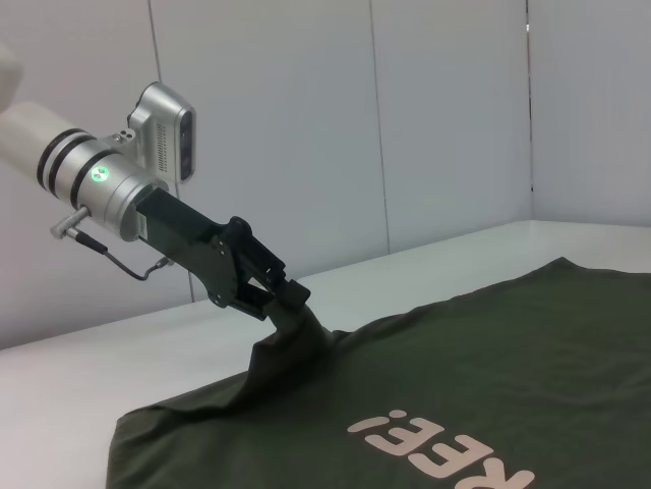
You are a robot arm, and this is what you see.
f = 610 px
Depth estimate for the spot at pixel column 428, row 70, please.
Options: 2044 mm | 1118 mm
1118 mm
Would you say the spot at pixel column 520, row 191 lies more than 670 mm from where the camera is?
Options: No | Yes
Yes
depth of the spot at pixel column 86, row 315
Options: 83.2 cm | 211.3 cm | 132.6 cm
83.2 cm
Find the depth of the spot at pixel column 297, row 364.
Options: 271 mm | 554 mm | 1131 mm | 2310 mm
554 mm
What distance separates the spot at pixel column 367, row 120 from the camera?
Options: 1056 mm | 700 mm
1056 mm
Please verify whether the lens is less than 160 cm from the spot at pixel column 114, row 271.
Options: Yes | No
Yes
